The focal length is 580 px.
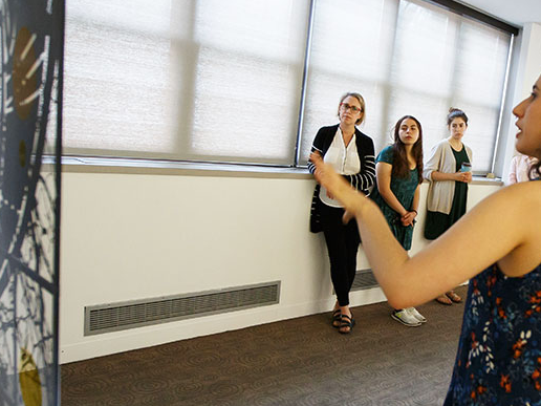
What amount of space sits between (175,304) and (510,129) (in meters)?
3.87

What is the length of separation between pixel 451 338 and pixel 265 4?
2542 mm

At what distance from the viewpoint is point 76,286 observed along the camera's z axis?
311 cm

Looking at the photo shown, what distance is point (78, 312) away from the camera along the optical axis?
3126 mm

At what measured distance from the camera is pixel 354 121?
12.4ft

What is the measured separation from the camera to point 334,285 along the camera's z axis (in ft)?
13.2

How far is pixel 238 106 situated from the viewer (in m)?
3.78

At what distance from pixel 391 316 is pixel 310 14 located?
7.39 ft

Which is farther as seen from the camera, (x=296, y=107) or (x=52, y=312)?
(x=296, y=107)

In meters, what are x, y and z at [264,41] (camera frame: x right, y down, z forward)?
(-0.02, -1.02, 3.80)

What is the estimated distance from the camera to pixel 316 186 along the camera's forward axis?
4.03 m

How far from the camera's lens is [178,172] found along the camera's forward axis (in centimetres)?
335

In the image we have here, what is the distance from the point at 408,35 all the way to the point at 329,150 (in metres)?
1.55

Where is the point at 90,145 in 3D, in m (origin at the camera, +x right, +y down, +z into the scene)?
(-0.92, -0.30, 3.25)

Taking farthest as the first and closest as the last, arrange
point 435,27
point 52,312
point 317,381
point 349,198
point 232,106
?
point 435,27
point 232,106
point 317,381
point 349,198
point 52,312

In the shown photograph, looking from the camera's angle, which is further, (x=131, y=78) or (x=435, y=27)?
(x=435, y=27)

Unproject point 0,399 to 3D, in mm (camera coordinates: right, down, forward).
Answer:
(-336, 249, 794)

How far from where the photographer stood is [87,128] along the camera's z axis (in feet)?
10.6

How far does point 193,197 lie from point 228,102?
68 centimetres

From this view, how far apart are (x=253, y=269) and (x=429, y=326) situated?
140cm

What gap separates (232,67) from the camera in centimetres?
369

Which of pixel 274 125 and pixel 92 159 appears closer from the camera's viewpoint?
pixel 92 159

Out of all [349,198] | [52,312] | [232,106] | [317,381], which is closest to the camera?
[52,312]
